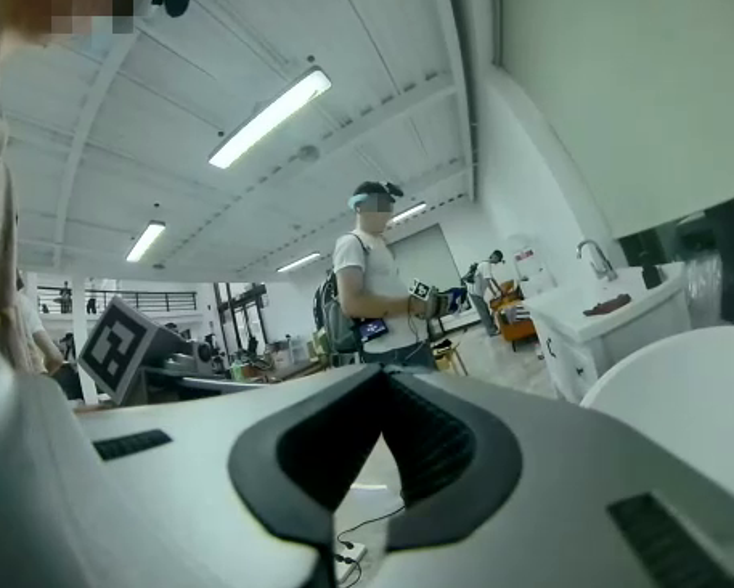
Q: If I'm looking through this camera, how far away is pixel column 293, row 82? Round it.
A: 118 cm
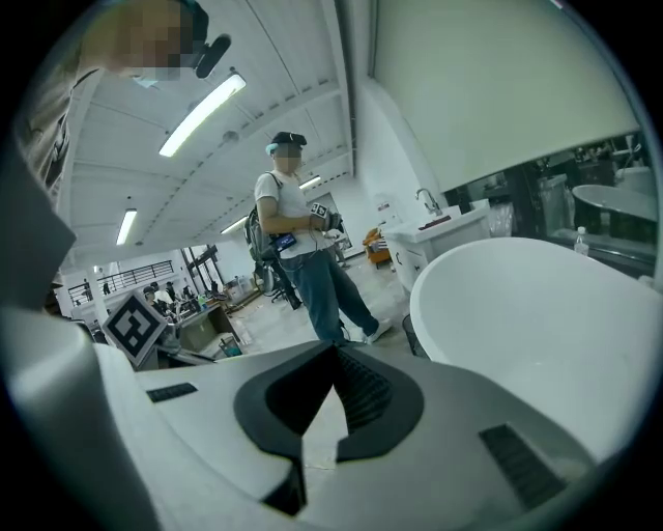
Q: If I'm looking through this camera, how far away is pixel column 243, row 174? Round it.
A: 275 cm
